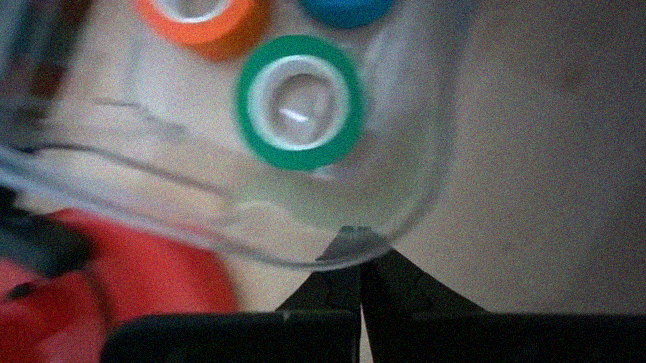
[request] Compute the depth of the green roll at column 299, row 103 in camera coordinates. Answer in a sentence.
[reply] The estimated depth of the green roll at column 299, row 103 from the camera is 16.9 centimetres.
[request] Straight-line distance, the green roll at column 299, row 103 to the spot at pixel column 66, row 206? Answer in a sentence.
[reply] The distance from the green roll at column 299, row 103 to the spot at pixel column 66, row 206 is 15.6 centimetres.
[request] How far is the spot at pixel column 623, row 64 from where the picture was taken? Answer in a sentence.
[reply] The distance between the lens and the spot at pixel column 623, row 64 is 15.7 centimetres.
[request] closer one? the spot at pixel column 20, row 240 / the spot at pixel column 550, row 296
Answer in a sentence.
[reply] Between the spot at pixel column 550, row 296 and the spot at pixel column 20, row 240, the nearer to the camera turns out to be the spot at pixel column 20, row 240.
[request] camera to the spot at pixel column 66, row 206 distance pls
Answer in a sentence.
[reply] Seen from the camera, the spot at pixel column 66, row 206 lies at a depth of 19.5 centimetres.
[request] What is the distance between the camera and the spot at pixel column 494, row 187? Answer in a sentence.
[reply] The spot at pixel column 494, row 187 sits 16.9 centimetres from the camera.
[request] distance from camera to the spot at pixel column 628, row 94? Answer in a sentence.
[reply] The depth of the spot at pixel column 628, row 94 is 15.7 centimetres.
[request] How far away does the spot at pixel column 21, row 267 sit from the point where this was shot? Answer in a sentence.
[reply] Along the camera's viewing axis, the spot at pixel column 21, row 267 is 14.8 centimetres out.
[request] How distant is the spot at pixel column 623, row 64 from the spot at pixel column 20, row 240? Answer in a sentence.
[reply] Taking depth into account, the spot at pixel column 20, row 240 and the spot at pixel column 623, row 64 are 29.2 centimetres apart.
